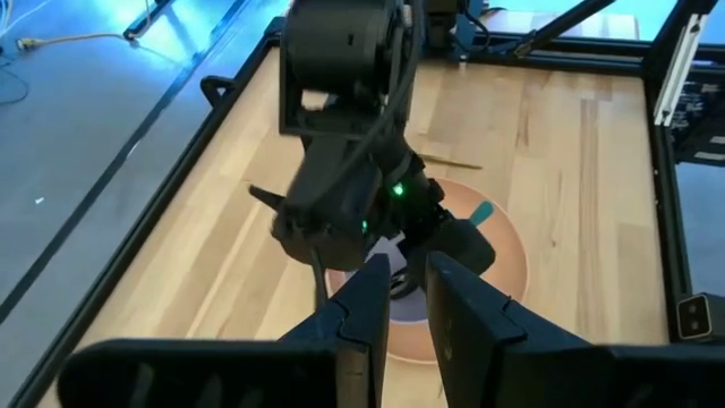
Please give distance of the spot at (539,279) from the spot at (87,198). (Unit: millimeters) 2082 millimeters
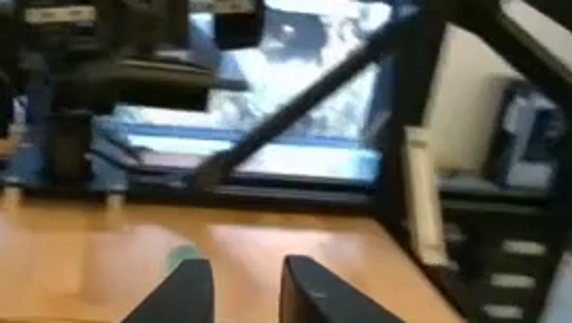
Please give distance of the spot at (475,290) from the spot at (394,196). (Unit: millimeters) 178 millimeters
